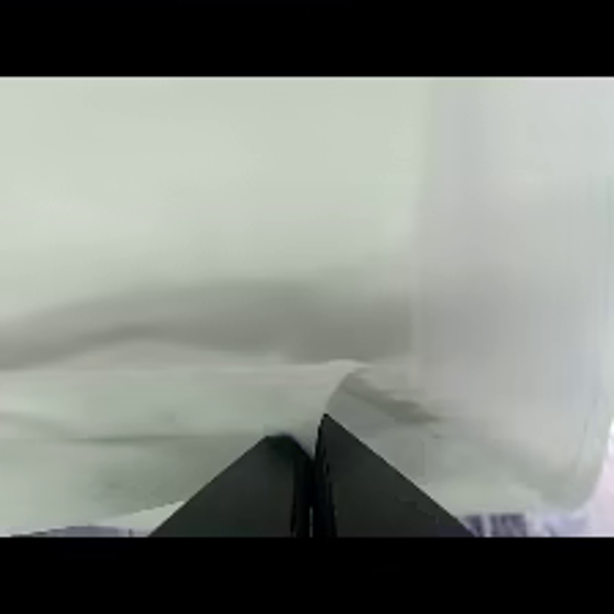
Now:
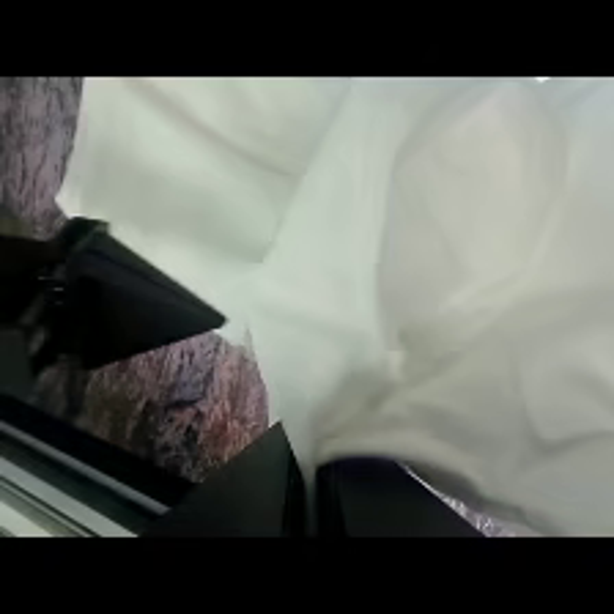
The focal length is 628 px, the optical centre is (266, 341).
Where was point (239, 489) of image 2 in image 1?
on the gripper
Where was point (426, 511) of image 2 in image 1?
on the gripper
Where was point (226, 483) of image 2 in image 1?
on the gripper
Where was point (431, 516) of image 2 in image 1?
on the gripper
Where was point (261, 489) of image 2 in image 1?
on the gripper
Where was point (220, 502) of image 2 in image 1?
on the gripper
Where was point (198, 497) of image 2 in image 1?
on the gripper
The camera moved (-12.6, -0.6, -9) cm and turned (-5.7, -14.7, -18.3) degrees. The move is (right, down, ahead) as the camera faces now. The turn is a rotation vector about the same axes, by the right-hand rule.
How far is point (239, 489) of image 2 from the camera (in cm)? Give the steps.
Match in image 1: it moves with the camera, so can't triangulate
Depth by eye ≈ 11.6 cm
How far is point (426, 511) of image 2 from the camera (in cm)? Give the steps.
Match in image 1: it moves with the camera, so can't triangulate
Depth by eye ≈ 10.6 cm
